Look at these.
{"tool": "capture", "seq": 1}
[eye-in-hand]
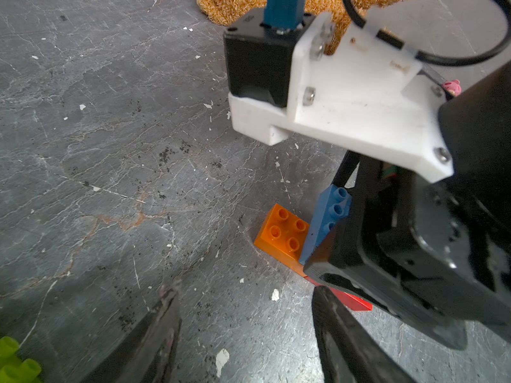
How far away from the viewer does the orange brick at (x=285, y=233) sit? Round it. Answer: 17 centimetres
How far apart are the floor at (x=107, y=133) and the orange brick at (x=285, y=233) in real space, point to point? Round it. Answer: 17 centimetres
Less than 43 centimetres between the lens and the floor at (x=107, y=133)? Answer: Yes
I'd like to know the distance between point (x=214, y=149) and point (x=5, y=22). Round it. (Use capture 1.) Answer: 24 centimetres
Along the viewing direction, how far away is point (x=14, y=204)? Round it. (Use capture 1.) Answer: 14 centimetres
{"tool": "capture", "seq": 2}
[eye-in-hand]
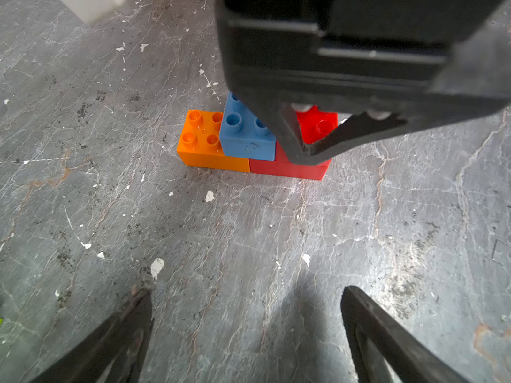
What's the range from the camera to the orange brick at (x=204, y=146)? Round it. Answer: 14 centimetres
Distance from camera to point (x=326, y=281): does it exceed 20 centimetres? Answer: No
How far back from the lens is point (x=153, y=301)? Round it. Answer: 12 centimetres
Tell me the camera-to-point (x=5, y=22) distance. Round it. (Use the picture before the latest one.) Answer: 19 centimetres
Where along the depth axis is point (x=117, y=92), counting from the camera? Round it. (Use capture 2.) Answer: 19 centimetres
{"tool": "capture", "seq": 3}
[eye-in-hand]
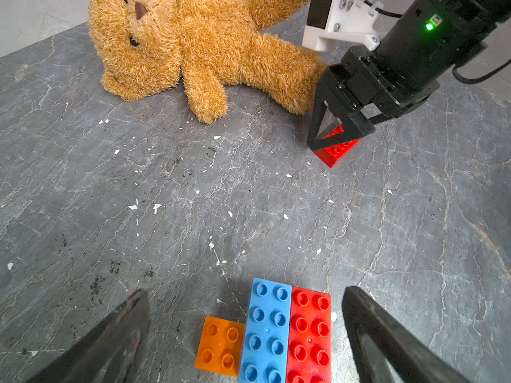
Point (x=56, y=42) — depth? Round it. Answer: 33 centimetres
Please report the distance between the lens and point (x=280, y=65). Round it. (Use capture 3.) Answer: 26 centimetres
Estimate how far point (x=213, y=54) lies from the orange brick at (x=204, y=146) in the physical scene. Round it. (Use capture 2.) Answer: 11 centimetres
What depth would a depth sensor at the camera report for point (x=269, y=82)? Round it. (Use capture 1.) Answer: 9 centimetres
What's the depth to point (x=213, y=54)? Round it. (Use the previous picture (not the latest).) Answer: 20 centimetres
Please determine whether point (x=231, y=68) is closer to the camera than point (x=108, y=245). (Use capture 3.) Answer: No
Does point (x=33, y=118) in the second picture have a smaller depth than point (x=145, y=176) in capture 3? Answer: Yes
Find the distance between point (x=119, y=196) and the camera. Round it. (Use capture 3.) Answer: 23 centimetres
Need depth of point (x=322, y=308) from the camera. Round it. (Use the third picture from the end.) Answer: 8 centimetres
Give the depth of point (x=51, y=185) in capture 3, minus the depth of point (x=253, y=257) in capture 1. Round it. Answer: 6 centimetres
